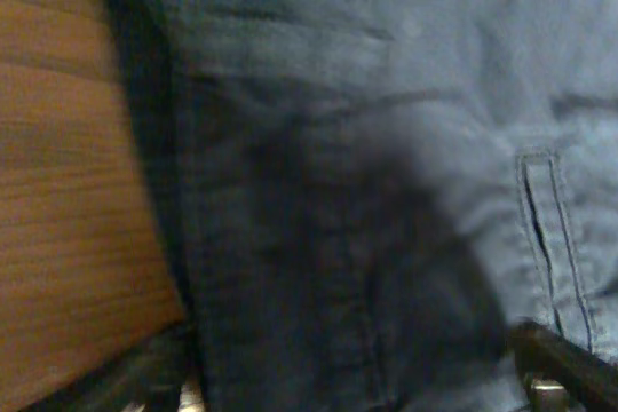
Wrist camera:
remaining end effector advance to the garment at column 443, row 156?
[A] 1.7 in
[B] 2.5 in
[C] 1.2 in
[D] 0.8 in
B
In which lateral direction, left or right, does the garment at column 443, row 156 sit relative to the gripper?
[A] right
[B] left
A
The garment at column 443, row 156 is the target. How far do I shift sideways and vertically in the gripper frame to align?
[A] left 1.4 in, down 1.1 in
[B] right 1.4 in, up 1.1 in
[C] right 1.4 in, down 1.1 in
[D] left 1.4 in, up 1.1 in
B
